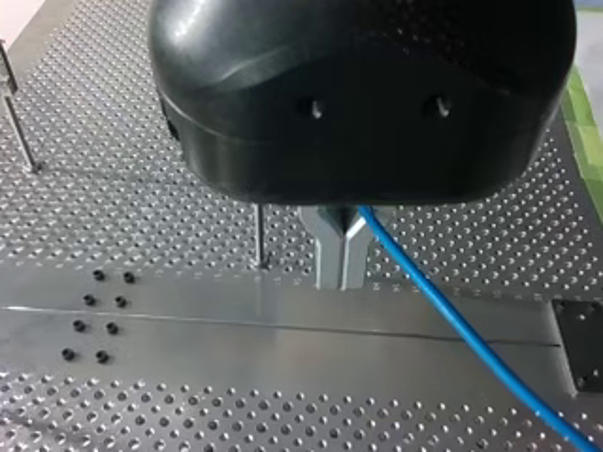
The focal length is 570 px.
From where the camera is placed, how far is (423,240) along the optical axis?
620 mm

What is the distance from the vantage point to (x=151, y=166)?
2.264 ft

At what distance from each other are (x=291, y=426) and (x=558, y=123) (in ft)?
1.831

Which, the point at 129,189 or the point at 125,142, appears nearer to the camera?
the point at 129,189

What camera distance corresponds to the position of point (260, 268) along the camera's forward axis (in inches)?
23.11

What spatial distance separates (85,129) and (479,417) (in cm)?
57.3

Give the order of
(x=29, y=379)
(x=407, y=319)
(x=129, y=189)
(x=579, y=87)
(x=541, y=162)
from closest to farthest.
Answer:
(x=29, y=379), (x=407, y=319), (x=129, y=189), (x=541, y=162), (x=579, y=87)

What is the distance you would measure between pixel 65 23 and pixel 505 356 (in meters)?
0.813

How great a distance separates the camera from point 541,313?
1.829 ft

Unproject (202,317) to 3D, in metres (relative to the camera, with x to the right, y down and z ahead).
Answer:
(-0.094, 0.087, 0.541)

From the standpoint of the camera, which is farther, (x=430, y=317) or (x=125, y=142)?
(x=125, y=142)

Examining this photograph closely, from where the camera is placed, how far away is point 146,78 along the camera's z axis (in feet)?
2.686

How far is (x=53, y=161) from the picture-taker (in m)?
0.692

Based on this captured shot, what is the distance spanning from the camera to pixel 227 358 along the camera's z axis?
0.510 m

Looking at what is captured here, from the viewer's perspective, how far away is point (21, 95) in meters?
0.781

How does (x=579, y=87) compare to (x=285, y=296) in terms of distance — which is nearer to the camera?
(x=285, y=296)

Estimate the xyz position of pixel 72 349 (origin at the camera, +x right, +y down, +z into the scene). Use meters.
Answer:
(-0.206, 0.111, 0.512)

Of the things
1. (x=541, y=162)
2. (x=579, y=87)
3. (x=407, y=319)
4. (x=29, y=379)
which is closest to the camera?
(x=29, y=379)

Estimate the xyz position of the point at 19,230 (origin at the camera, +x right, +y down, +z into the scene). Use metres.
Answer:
(-0.301, 0.005, 0.612)

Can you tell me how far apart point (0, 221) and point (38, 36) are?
397 mm

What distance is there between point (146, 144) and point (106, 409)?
35.7cm

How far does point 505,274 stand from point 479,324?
0.248 feet

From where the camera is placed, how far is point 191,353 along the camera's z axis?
51.3 cm
